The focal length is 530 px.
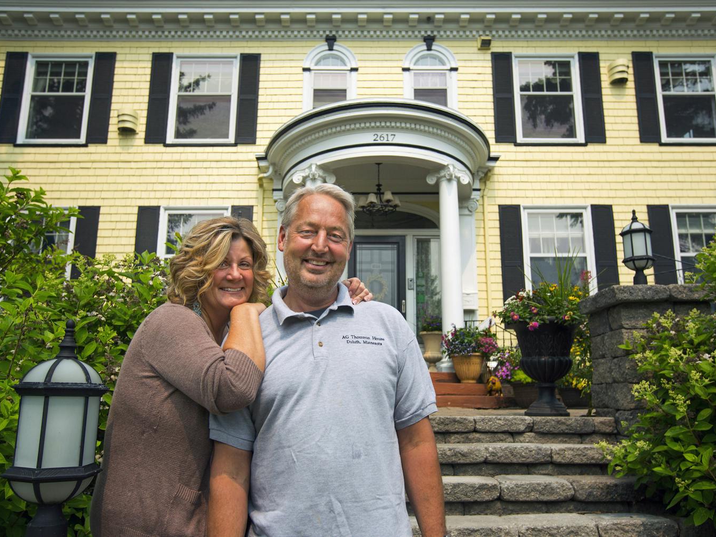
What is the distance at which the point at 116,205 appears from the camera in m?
9.35

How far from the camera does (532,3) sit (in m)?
9.55

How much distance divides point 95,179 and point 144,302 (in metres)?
7.34

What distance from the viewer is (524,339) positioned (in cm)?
502

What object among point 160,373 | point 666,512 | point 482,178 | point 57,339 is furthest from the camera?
point 482,178

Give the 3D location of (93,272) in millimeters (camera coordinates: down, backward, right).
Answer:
(25, -3294, -1651)

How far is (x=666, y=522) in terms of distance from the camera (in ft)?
10.7

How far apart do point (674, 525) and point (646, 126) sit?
26.7 feet

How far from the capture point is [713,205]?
923 cm

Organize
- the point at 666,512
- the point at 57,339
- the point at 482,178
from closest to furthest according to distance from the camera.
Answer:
1. the point at 57,339
2. the point at 666,512
3. the point at 482,178

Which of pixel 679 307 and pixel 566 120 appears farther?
pixel 566 120

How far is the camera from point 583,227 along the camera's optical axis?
30.5 ft

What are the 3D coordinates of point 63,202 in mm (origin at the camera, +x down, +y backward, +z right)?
(-1161, -9291, -5180)

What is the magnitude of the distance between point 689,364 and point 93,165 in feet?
31.3

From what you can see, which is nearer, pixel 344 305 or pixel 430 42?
pixel 344 305

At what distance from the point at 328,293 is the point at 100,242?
340 inches

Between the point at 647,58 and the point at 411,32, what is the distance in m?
4.34

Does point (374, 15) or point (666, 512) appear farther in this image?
point (374, 15)

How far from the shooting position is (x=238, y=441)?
1.59 metres

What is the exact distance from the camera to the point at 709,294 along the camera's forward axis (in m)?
3.68

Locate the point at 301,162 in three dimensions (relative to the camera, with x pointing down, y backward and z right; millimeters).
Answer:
(-1654, -8258, -880)

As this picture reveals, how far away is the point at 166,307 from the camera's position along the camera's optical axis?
1.70 metres

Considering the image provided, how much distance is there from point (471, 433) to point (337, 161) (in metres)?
4.89
